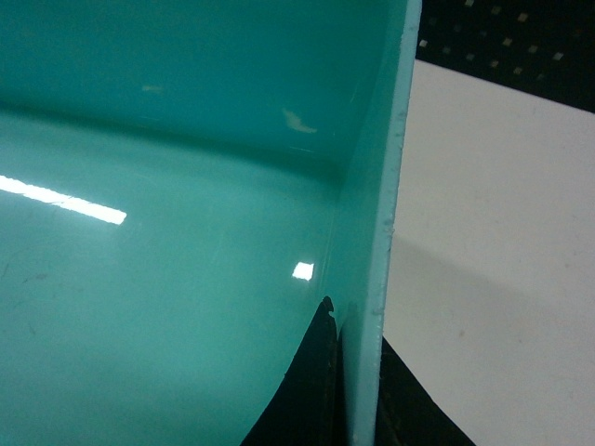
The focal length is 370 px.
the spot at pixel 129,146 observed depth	7.6in.
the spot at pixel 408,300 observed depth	8.1in.
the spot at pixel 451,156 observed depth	10.1in.
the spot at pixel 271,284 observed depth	6.8in.
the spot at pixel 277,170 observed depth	7.3in.
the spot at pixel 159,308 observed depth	6.7in.
